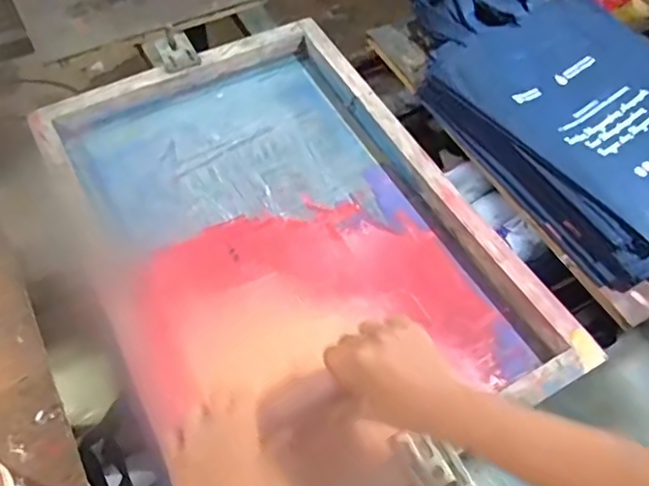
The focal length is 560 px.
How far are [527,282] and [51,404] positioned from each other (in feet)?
1.806

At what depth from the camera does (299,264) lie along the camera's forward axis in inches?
27.76

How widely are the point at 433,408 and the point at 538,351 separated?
0.836 feet

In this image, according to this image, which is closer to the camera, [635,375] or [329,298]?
[329,298]

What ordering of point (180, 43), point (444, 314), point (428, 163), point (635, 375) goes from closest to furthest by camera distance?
point (444, 314) < point (428, 163) < point (180, 43) < point (635, 375)

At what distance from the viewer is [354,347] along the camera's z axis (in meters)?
0.499

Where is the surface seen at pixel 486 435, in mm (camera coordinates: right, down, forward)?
(128, 152, 446)

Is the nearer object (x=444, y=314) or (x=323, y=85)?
(x=444, y=314)

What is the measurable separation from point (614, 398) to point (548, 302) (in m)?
1.199

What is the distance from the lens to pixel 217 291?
2.197 ft

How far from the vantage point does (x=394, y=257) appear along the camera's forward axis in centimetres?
70.5

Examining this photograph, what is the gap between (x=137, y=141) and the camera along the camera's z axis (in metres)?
0.794

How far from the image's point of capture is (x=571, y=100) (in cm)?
81.2

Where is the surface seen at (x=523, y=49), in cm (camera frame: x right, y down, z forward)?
(29.6, -28.8, 85.4)

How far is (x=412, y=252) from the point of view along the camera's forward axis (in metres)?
0.708

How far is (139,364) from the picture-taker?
1.988ft

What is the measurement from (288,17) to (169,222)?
2.002m

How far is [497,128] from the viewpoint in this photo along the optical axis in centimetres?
81.7

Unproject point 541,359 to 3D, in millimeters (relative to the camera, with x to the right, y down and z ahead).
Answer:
(250, 136, 658)

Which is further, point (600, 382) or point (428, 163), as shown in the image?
point (600, 382)

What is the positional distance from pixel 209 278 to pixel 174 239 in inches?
2.94

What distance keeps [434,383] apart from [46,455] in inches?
15.88

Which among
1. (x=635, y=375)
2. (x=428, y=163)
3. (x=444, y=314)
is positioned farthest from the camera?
(x=635, y=375)
